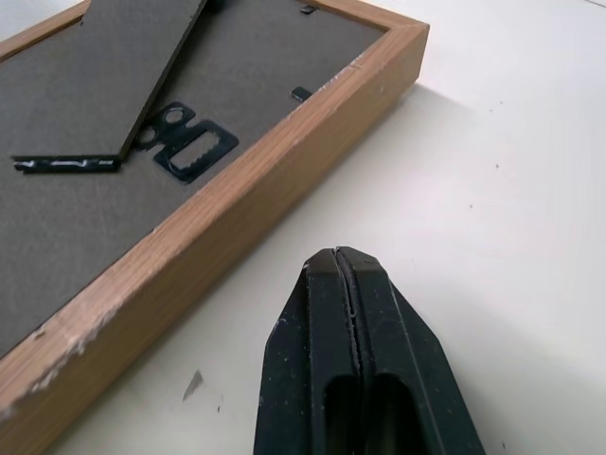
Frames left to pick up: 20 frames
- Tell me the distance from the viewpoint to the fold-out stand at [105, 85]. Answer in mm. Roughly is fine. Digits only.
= 132
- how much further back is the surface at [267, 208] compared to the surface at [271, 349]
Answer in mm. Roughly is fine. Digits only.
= 51
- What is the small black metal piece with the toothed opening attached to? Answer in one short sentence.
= It is on the dark backing board of the picture frame.
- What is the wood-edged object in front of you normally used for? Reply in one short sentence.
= It is normally used to hold and display a picture or photo.
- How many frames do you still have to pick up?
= 20 frames
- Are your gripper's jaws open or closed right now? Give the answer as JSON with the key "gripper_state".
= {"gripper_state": "closed"}
